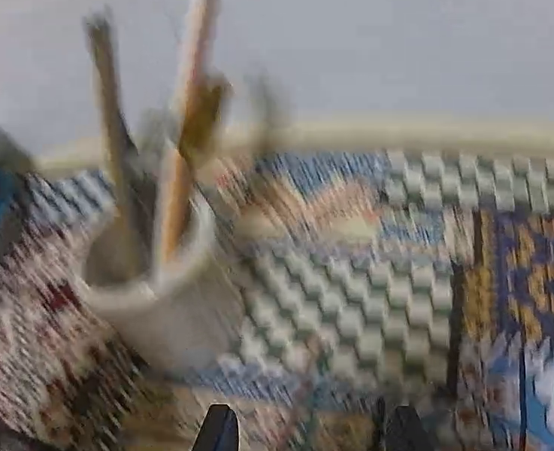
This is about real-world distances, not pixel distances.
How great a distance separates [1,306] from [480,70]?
45.9 cm

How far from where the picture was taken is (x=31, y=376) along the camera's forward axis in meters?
0.319

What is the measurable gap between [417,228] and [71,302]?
287mm

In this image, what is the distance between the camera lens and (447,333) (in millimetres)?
267

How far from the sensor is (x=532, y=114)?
320 millimetres

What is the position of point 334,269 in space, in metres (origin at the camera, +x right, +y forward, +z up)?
(0.040, 0.322, -0.031)

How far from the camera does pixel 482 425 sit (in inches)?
8.66

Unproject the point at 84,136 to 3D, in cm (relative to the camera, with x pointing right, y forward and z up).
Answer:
(-19.8, 44.7, 9.7)

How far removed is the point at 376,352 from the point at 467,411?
0.220 feet

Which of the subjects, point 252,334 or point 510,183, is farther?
point 510,183

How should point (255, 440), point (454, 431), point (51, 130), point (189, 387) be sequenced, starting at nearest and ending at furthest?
1. point (454, 431)
2. point (255, 440)
3. point (189, 387)
4. point (51, 130)

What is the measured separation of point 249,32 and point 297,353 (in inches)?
9.32

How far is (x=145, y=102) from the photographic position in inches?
15.82

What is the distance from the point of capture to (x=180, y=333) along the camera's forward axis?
258 mm

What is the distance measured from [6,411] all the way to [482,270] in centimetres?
37.3

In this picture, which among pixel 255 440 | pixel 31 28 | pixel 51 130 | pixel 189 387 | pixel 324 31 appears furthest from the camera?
pixel 51 130

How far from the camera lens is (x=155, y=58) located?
367 millimetres

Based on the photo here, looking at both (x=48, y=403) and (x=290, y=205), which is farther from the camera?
(x=290, y=205)

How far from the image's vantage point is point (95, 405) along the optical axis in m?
0.288

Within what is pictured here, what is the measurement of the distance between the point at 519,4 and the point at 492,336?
227 mm

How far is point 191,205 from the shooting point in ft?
0.868

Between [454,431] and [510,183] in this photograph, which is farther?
[510,183]

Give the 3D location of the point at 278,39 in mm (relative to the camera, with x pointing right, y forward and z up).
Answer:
(-1, 334, 142)
